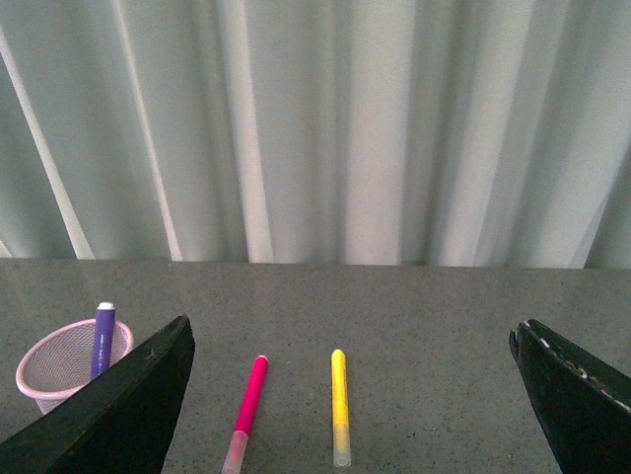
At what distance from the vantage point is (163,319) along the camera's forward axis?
0.533 m

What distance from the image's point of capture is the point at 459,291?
578mm

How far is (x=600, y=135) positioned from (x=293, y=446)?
1.808 feet

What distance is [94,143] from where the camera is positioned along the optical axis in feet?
1.923

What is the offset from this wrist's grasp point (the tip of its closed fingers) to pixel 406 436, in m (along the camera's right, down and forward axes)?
(0.080, 0.165, 0.275)

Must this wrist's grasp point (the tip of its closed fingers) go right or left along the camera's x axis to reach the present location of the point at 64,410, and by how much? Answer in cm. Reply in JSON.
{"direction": "left", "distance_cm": 5.1}

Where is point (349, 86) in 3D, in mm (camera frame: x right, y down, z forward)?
(46, -210, 530)

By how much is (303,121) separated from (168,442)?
0.515 m

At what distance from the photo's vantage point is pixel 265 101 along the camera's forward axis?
0.518 m

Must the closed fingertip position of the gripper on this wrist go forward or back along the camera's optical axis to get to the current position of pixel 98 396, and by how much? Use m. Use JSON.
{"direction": "back", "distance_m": 0.031}

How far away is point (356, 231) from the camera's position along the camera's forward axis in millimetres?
638

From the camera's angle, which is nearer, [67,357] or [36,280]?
[67,357]

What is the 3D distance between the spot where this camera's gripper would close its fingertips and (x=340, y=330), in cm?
41.9

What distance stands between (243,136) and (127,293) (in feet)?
0.950

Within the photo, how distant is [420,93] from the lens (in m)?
0.534

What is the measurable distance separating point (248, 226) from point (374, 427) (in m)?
0.364

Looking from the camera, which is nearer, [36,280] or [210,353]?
[210,353]

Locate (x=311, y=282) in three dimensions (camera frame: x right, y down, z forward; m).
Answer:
(-0.007, 0.063, 0.602)

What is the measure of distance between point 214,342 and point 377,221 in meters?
0.300

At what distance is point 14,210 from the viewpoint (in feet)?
2.111

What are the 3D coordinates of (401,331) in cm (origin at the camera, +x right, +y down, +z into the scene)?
(11.1, 11.5, 50.5)

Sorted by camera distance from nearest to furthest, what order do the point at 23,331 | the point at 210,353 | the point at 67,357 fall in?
the point at 67,357
the point at 210,353
the point at 23,331

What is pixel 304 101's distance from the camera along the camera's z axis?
54.2 cm

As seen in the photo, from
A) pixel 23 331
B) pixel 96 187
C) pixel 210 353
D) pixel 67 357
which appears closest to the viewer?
pixel 67 357

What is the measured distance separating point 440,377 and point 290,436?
17.8cm

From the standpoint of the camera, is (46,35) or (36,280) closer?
(46,35)

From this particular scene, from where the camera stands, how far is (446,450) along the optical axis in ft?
1.188
